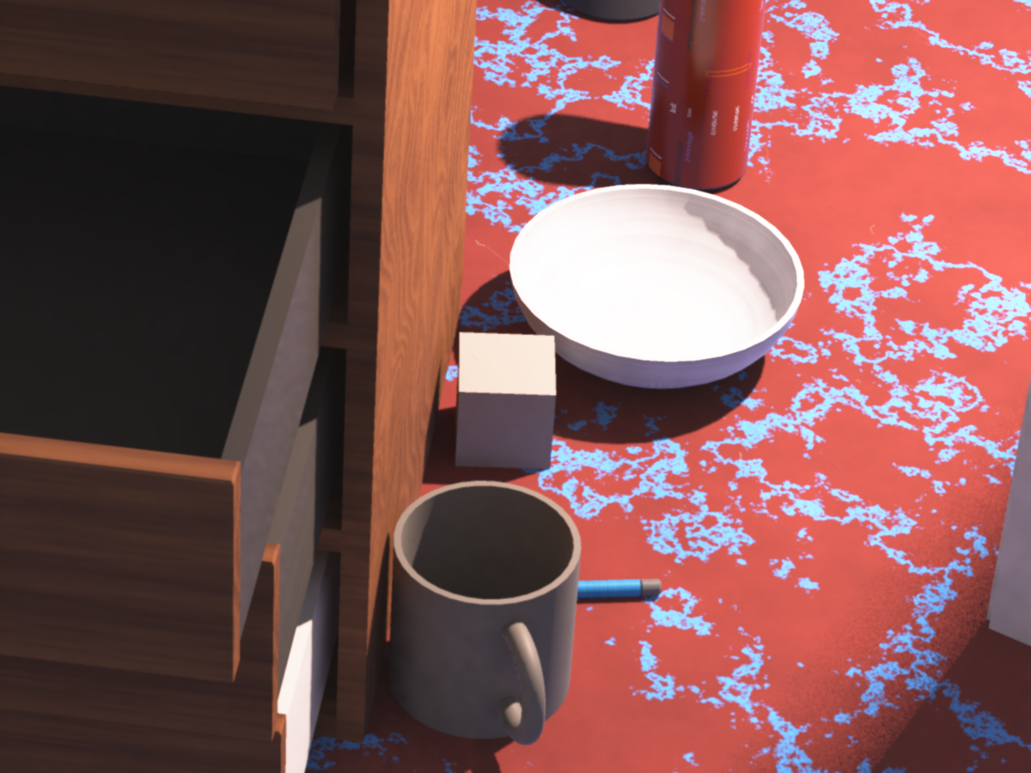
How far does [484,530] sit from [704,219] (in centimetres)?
28.8

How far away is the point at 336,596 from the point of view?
4.949 feet

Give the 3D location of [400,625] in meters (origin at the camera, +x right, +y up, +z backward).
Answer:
(-0.048, -0.101, -1.490)

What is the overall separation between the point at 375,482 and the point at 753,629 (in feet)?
0.755

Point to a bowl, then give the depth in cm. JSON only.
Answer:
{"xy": [655, 283], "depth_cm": 175.4}

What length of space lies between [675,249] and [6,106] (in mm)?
430

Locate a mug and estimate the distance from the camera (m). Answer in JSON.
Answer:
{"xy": [478, 642], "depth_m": 1.468}

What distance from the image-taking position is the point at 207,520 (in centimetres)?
115.5

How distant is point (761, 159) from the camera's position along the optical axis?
185.2 cm

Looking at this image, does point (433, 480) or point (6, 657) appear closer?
point (6, 657)

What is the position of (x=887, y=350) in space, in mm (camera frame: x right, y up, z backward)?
(182, 17, -1729)

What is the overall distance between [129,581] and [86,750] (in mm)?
213

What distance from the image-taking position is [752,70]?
1.788 metres

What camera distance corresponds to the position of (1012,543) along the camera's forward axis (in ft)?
5.053

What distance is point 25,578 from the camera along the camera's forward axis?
1.181 m

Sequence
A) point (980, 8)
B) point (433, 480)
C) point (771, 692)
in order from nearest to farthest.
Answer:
point (771, 692), point (433, 480), point (980, 8)

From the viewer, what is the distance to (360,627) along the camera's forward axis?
1.456 m

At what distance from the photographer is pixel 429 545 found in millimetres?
1523

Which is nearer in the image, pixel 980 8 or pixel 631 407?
pixel 631 407
